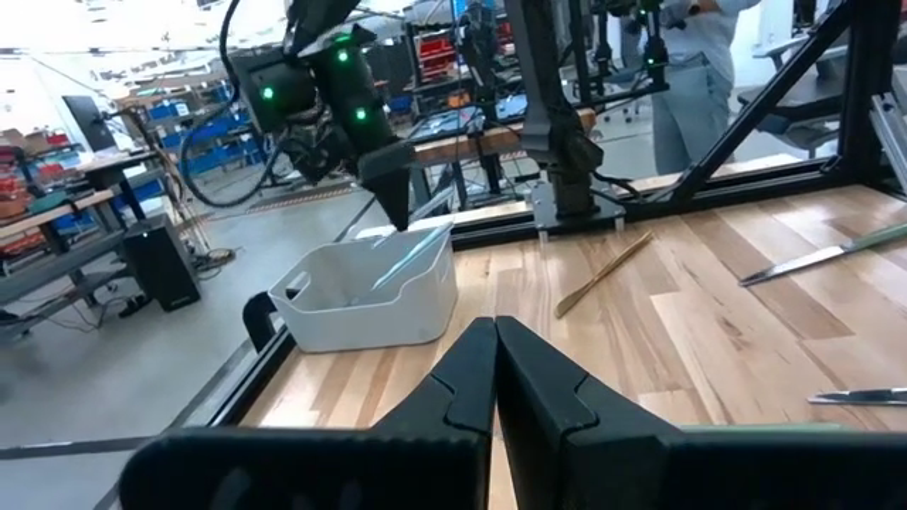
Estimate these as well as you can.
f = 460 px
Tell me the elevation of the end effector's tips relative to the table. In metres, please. 0.207 meters
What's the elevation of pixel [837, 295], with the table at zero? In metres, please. 0.000 meters
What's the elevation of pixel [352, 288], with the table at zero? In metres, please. 0.015 meters
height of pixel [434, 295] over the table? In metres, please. 0.047 meters
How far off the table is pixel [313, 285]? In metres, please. 0.041 meters
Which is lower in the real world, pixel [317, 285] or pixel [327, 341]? Pixel [327, 341]
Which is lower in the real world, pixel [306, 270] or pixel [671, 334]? Pixel [671, 334]
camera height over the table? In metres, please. 0.270 meters
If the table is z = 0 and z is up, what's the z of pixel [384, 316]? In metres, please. 0.041 meters
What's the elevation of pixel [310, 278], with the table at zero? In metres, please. 0.051 meters
